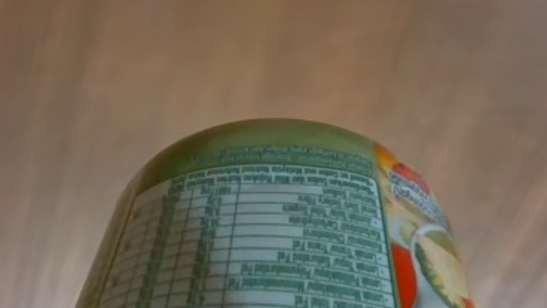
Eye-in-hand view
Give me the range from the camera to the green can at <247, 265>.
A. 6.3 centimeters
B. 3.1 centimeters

A

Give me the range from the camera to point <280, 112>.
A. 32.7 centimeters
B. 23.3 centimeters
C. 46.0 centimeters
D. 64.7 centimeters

B

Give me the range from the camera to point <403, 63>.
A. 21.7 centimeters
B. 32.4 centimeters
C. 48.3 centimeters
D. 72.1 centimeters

A

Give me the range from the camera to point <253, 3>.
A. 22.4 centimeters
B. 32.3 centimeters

A

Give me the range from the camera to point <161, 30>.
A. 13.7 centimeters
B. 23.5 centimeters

B

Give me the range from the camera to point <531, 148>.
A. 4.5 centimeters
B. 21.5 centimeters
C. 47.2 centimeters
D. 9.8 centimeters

B

